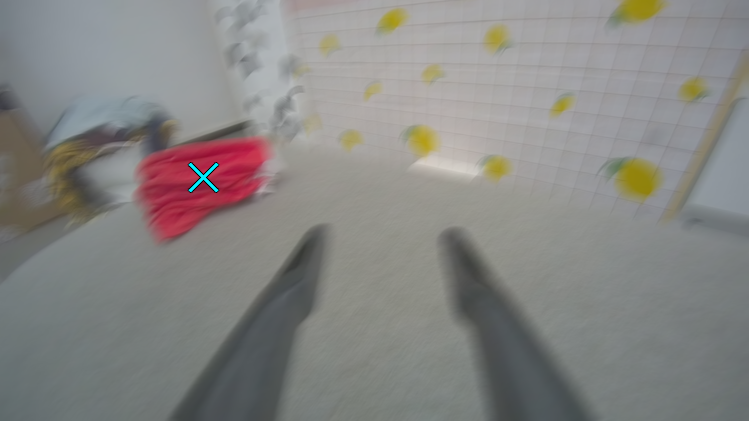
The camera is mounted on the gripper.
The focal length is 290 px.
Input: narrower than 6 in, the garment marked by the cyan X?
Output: Yes.
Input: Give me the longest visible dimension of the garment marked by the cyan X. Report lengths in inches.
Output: 6.5 in.
